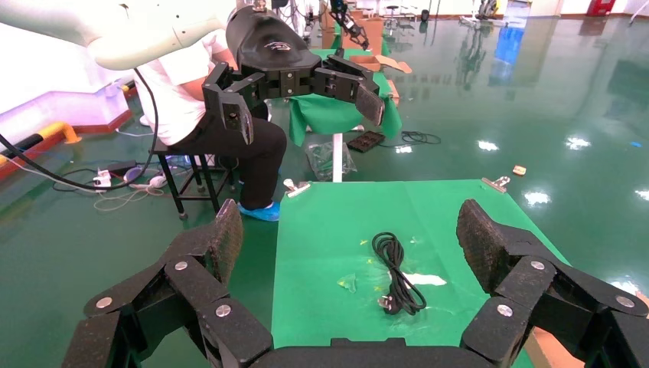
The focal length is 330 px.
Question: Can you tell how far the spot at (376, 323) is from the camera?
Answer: It's roughly 29.1 inches from the lens.

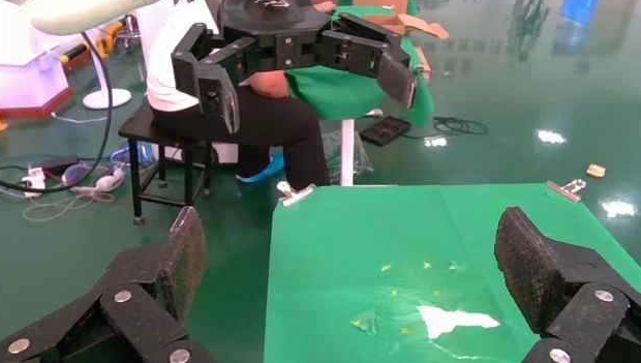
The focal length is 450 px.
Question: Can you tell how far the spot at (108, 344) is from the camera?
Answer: It's roughly 3.6 inches from the lens.

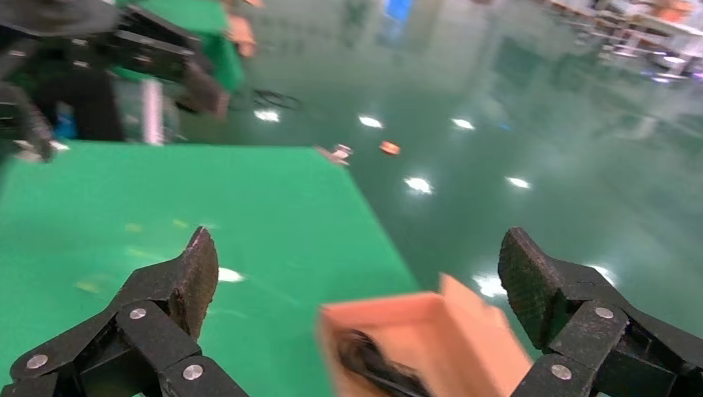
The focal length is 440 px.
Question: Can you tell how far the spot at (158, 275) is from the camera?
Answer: It's roughly 4.4 inches from the lens.

